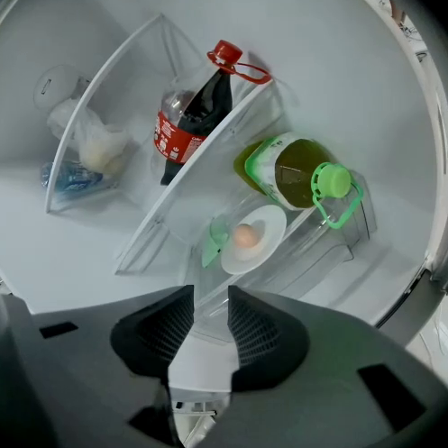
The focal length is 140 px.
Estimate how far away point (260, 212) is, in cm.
27.6
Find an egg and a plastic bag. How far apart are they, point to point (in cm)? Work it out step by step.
Egg: at (245, 236), depth ~ 22.9 cm
Plastic bag: at (98, 143), depth ~ 23.8 cm
Gap across the image ~ 38.0 cm
Depth gap = 23.8 - 22.9 = 0.9 cm
Distance = sqrt(gap across the image**2 + depth gap**2) = sqrt(38.0**2 + 0.9**2) = 38.0 cm
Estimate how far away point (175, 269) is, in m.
0.367
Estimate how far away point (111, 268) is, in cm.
23.3
